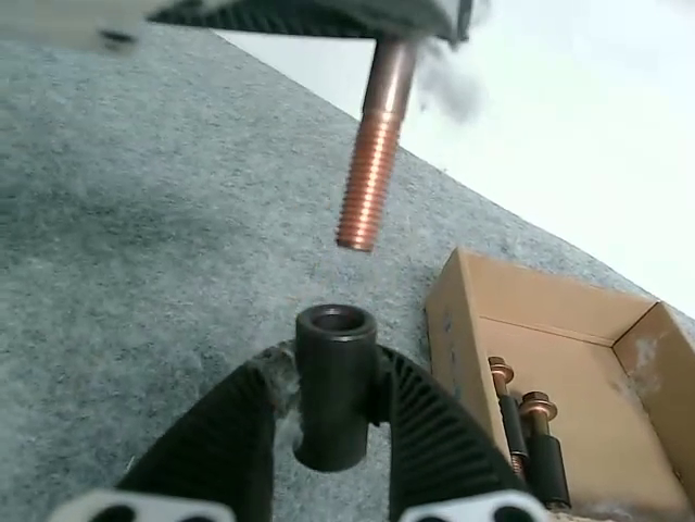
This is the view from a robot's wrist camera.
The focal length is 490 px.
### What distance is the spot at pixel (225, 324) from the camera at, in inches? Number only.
10.4

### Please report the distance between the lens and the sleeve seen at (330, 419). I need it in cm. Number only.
11.2

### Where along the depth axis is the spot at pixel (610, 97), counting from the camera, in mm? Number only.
400

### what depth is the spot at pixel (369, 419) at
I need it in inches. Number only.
4.7

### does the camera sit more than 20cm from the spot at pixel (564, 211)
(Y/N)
Y

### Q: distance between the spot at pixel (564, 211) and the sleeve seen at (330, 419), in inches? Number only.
15.9

